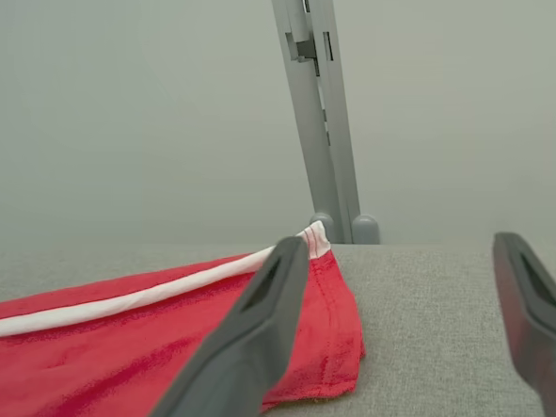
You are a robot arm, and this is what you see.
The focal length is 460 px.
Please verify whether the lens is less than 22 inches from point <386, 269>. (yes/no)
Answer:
Yes.
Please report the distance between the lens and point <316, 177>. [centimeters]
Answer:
Approximately 70.0 centimeters.
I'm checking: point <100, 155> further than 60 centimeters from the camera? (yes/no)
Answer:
Yes.
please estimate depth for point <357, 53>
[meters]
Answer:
Approximately 0.580 meters.
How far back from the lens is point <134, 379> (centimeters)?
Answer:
Approximately 24.5 centimeters.
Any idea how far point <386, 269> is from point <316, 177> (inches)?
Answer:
Approximately 14.6 inches.
